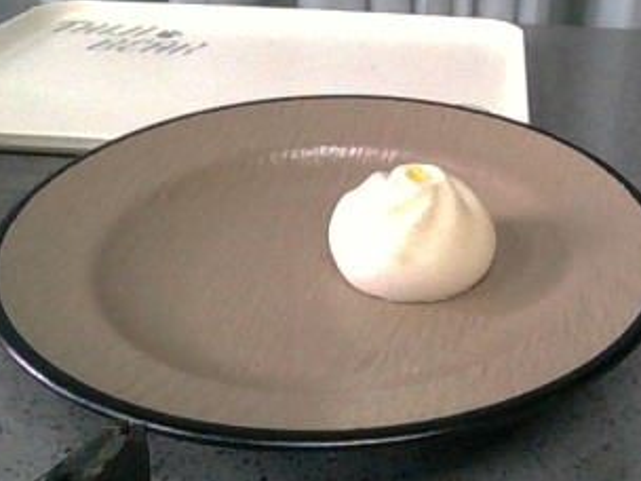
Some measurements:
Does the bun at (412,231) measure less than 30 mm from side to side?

no

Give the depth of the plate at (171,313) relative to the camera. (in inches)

11.0

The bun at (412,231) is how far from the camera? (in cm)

27.4

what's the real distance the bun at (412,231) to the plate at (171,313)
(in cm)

8.5

